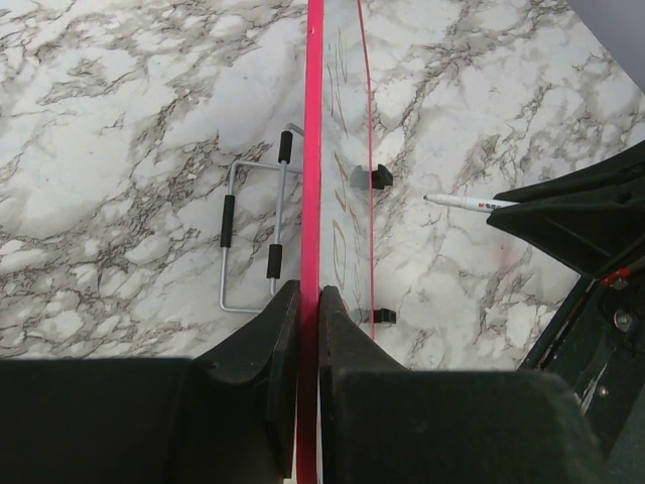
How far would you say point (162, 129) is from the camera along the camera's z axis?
394 millimetres

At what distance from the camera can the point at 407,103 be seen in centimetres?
49.0

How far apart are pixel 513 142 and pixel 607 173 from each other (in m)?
0.306

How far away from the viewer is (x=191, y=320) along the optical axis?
14.34 inches

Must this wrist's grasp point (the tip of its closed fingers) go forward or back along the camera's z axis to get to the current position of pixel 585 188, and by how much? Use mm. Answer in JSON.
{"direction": "forward", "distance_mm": 107}

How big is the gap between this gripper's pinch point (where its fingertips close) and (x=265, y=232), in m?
0.261

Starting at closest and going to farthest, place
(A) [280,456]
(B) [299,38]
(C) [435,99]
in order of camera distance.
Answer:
(A) [280,456], (B) [299,38], (C) [435,99]

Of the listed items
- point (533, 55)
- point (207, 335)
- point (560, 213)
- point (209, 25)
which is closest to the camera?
point (560, 213)

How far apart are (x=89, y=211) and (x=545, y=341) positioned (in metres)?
0.518

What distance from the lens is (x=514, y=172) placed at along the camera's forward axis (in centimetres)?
51.7

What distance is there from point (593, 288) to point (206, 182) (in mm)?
500

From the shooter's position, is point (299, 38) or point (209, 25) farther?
point (299, 38)

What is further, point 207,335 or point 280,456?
point 207,335

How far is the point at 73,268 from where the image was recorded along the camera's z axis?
345 millimetres

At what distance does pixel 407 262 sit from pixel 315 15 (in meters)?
0.323

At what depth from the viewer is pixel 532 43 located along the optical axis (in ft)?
1.909

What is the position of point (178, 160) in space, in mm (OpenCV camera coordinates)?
(-146, -86, 392)

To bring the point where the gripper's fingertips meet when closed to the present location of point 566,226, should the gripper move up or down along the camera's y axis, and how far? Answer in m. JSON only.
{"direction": "up", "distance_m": 0.032}

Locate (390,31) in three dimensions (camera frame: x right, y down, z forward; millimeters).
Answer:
(84, -278, 507)

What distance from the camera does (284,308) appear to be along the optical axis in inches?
4.49

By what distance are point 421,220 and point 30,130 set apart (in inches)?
15.88

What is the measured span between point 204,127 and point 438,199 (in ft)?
0.832

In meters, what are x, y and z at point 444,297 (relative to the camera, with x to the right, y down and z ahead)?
(0.135, 0.058, 0.446)

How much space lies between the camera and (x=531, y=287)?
0.484 metres

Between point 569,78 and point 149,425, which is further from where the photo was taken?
point 569,78

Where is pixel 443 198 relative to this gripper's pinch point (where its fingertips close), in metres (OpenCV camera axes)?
(0.095, -0.055, 0.145)

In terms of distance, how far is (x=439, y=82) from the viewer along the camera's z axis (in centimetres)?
51.3
